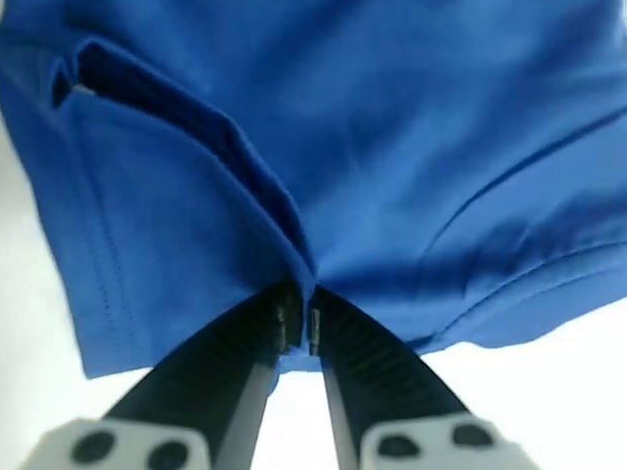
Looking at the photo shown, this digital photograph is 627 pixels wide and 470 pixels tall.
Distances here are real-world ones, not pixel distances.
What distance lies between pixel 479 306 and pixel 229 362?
0.10m

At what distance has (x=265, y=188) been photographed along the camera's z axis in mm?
138

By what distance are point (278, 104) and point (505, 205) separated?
0.260 feet

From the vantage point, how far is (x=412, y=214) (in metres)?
0.15

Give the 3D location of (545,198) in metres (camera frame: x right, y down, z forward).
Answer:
(0.076, -0.012, 0.149)

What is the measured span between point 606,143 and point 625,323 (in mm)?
78

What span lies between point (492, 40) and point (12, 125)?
14.0 cm

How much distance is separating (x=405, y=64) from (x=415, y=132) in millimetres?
19

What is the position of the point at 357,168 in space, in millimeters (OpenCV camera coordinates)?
(13, -20, 139)

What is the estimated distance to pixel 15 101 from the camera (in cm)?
13.2

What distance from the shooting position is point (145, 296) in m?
0.16

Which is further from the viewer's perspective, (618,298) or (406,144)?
(618,298)

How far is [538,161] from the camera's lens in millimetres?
142

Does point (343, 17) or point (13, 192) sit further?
point (13, 192)

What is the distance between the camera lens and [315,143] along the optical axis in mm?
137

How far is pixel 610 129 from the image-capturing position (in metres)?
0.14

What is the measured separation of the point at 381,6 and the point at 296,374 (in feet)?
0.43

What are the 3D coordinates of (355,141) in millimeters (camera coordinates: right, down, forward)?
(13, -28, 137)

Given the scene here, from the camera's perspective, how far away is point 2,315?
16.7cm

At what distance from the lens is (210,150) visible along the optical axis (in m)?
0.13

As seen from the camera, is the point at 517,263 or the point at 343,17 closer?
the point at 343,17
